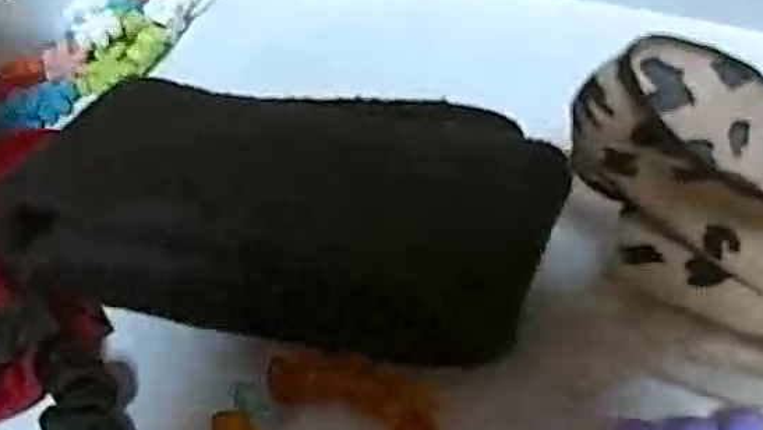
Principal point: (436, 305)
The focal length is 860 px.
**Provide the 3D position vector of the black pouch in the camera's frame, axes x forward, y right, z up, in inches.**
[5.7, -0.7, 0.7]

